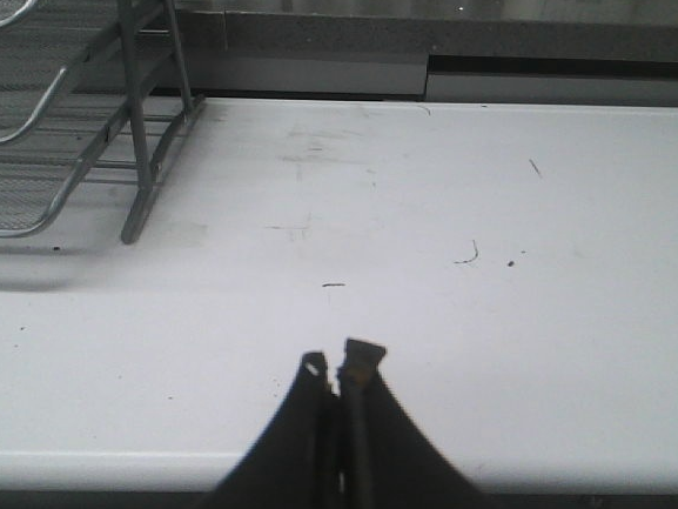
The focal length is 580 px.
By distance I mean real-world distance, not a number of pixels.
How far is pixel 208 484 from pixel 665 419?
9.25 inches

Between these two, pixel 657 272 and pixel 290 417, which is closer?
pixel 290 417

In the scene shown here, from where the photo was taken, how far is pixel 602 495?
0.284 metres

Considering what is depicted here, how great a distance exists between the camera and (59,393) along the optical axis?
30.7 cm

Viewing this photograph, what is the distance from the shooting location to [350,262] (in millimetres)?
412

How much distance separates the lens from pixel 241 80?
2.124ft

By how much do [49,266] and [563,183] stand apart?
423 millimetres

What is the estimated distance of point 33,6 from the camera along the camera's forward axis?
316mm

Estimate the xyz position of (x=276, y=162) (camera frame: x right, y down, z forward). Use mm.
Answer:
(-58, -86, 536)

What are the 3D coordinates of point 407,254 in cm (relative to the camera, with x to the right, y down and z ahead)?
(5.0, 0.0, 42.3)

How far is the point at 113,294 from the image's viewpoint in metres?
0.374

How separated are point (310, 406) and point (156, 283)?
12.48 inches

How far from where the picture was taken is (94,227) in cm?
43.6

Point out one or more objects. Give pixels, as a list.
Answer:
- rack [60, 120]

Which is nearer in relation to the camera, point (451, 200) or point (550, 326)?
point (550, 326)

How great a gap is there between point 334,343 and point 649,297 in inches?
8.50

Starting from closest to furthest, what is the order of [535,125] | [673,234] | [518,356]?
[518,356] → [673,234] → [535,125]

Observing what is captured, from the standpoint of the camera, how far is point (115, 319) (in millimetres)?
355
